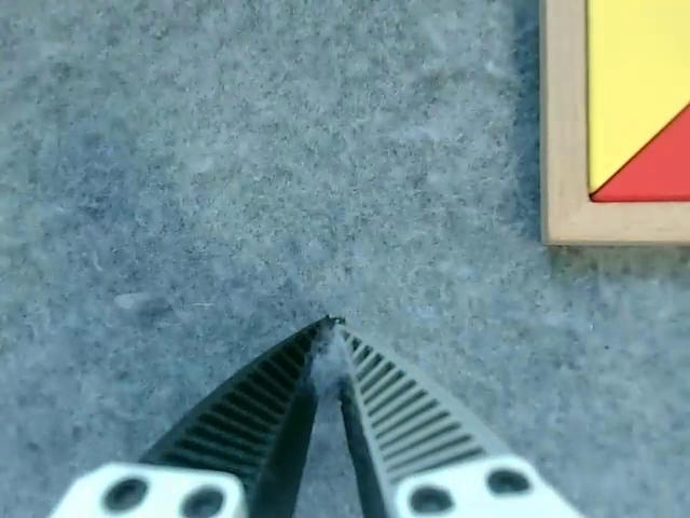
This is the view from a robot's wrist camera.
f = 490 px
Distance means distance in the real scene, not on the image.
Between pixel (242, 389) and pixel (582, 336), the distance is nine centimetres.
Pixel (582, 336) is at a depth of thirteen centimetres.
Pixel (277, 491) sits nine centimetres from the camera.
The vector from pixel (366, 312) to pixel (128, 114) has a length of ten centimetres.
